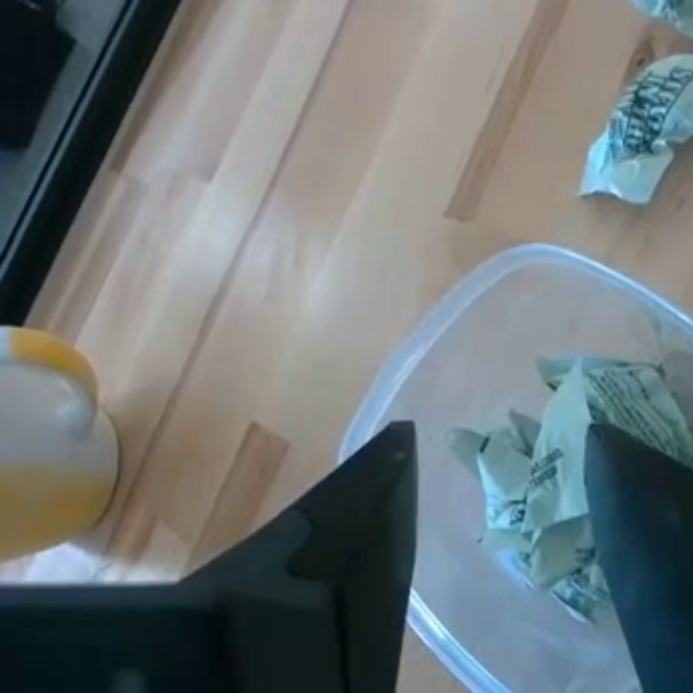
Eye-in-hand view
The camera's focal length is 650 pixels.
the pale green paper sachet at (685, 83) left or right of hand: Right
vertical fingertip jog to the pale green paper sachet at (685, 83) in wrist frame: Up by 2.4in
